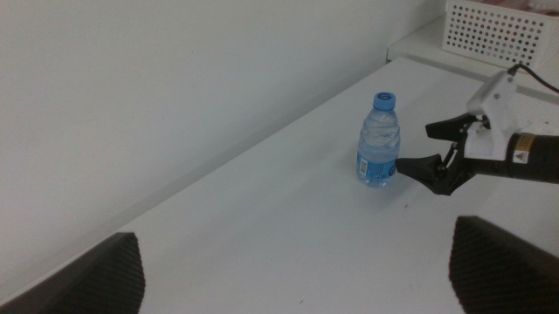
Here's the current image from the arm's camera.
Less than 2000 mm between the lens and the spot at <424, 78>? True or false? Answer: true
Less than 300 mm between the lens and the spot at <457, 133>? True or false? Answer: false
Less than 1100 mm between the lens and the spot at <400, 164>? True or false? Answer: true
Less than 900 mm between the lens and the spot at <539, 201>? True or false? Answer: true
